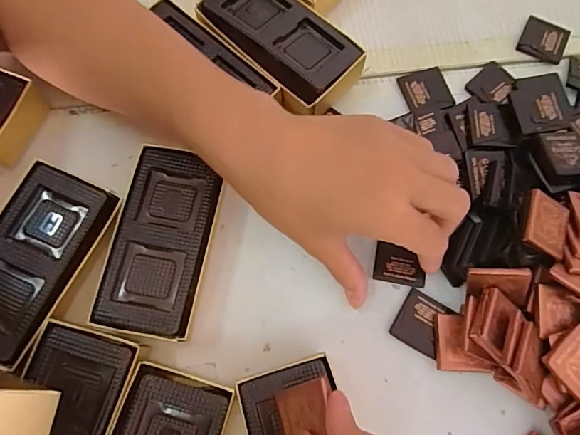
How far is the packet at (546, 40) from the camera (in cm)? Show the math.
Edges: (521, 32), (565, 50)
Real span ≈ 3.6 cm
Span in pixels = √((565 − 521)² + (50 − 32)²) = 48 px
Focal length ≈ 440 px
Depth = focal length × real span / span in pixels = 440 × 3.6 / 48 = 33.0 cm
